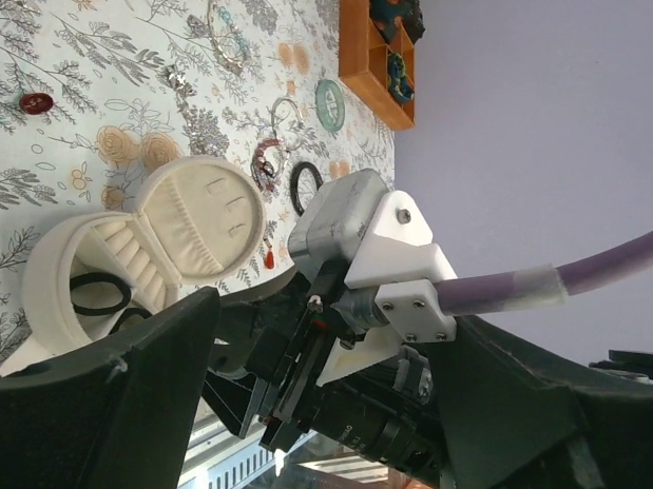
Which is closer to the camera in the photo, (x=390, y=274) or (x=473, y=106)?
(x=390, y=274)

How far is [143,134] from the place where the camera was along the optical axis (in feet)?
1.072

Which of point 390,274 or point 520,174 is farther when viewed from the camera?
point 520,174

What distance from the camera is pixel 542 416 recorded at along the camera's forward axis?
0.067 m

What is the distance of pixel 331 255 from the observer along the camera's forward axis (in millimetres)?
133

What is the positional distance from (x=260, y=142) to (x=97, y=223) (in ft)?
0.795

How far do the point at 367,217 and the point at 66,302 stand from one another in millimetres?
190

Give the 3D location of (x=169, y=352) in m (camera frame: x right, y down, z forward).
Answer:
(-0.039, 0.027, 0.102)

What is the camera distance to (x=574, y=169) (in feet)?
2.555

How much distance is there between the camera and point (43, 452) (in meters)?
0.060

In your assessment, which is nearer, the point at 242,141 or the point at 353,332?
the point at 353,332

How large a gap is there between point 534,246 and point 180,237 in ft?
2.352

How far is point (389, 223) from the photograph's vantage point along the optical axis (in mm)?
141

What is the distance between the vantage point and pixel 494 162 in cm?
84.6

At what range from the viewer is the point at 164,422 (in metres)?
0.100

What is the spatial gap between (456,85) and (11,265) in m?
0.874

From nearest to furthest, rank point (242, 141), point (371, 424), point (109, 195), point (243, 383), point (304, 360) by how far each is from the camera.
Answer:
point (304, 360), point (371, 424), point (243, 383), point (109, 195), point (242, 141)

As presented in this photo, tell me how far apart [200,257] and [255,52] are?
0.856 feet

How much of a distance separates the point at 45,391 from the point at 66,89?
11.18 inches

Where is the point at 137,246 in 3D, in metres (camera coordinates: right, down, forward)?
(-0.135, 0.001, 0.291)

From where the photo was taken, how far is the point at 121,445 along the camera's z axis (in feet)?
0.259

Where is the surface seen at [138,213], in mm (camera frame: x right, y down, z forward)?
(-132, -22, 288)

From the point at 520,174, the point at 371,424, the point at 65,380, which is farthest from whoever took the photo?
the point at 520,174
